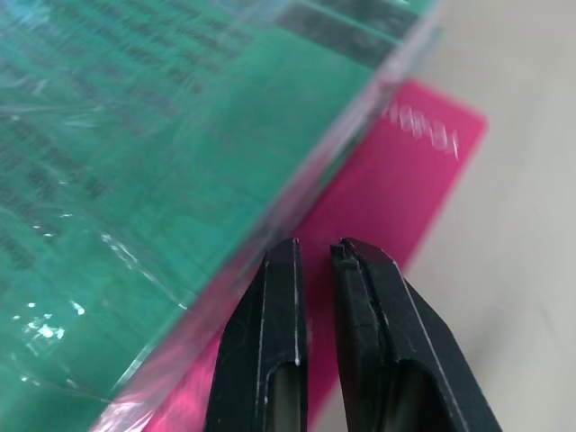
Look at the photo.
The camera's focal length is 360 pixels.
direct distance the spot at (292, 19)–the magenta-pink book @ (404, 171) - 6.0 centimeters
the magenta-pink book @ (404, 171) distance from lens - 12.0 centimeters
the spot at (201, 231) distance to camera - 8.1 centimeters
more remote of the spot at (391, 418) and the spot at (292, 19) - The spot at (292, 19)
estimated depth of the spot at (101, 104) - 9.4 centimeters
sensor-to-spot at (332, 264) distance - 8.6 centimeters
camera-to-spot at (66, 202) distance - 8.4 centimeters
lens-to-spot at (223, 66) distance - 10.1 centimeters
